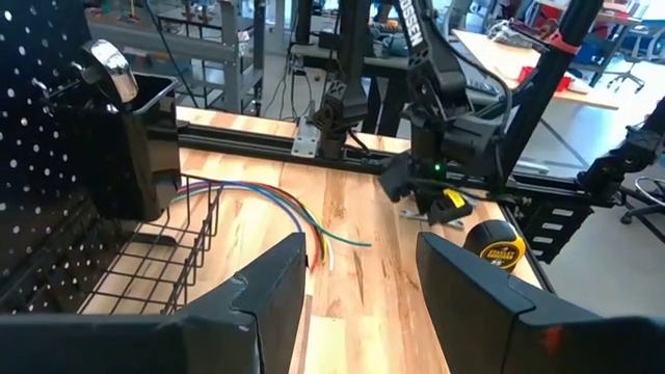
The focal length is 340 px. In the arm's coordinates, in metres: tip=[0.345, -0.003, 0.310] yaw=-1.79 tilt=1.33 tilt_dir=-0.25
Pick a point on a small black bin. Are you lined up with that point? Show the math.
Small black bin: pixel (123, 141)
Spot straight below the gripper: below the image
Offset right in the image ≈ -0.191 m
Offset up in the image ≈ 0.191 m
Image right, in the arm's axes = (cos(yaw), sin(yaw)) = (cos(-1.79), sin(-1.79)) = (-0.217, -0.976)
Image up, in the arm's axes = (-sin(yaw), cos(yaw)) = (0.976, -0.217)
Move = offset right × image right + offset up × image up = -0.191 × (-0.217, -0.976) + 0.191 × (0.976, -0.217) = (0.228, 0.145) m
Goal = tip + move = (0.345, -0.003) + (0.228, 0.145) = (0.573, 0.142) m
Length of the move = √(0.228² + 0.145²) = 0.270 m
Lined up (within 0.02 m)? 0.270 ≥ 0.02, so no
